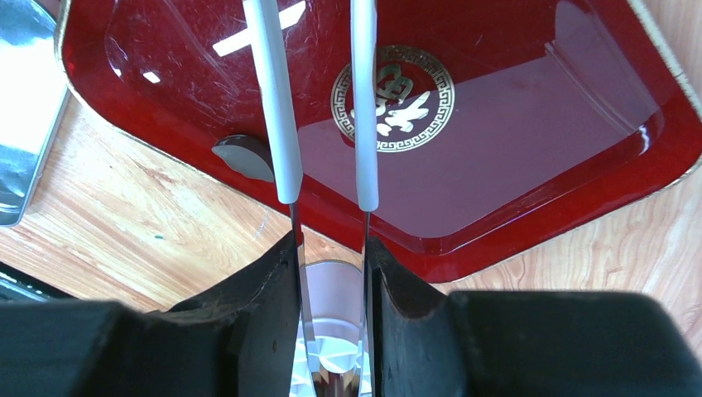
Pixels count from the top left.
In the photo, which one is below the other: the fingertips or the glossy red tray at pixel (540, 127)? the fingertips
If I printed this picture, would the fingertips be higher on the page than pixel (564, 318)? yes
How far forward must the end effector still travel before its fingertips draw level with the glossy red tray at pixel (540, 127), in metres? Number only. 0.051
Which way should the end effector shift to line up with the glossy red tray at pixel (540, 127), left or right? right
